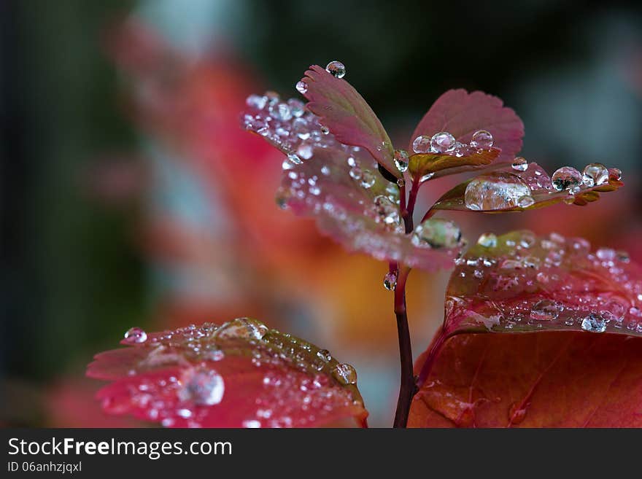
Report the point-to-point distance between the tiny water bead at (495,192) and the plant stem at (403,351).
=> 0.014 metres or so.
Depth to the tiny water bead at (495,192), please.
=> 0.079 metres.
